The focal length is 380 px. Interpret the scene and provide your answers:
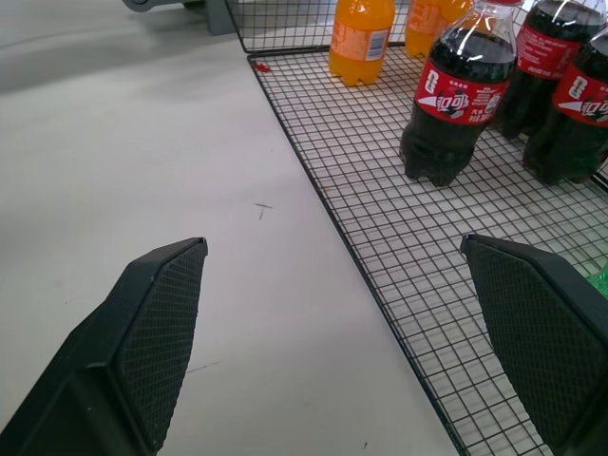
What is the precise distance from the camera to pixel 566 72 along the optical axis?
0.287 meters

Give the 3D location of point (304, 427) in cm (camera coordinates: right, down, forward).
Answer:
(0.2, 10.3, 18.9)

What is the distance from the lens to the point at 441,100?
0.269 m

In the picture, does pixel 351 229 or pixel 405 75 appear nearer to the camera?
pixel 351 229

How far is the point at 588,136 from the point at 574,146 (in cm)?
1.2

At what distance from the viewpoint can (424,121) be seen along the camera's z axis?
286 mm

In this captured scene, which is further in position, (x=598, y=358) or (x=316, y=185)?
(x=316, y=185)

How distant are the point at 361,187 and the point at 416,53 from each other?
0.257m

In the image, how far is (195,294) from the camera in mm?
92

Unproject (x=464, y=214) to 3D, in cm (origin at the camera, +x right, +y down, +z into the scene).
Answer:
(13.5, -1.0, 30.7)

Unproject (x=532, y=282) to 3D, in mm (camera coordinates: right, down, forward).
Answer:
(45, 11, 72)

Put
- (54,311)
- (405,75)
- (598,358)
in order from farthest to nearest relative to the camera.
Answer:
(405,75)
(54,311)
(598,358)

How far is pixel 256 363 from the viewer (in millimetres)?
210

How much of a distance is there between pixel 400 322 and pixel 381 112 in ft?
0.801

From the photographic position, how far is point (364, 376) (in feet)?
0.692

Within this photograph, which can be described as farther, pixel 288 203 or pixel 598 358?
pixel 288 203

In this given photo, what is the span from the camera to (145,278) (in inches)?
2.78

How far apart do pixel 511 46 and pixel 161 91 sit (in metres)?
0.318

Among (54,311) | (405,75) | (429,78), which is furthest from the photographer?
(405,75)

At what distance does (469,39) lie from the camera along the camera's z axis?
25.2 centimetres

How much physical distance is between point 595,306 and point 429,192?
269 mm

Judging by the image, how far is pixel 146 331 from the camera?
64 millimetres

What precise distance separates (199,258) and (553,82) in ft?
1.176
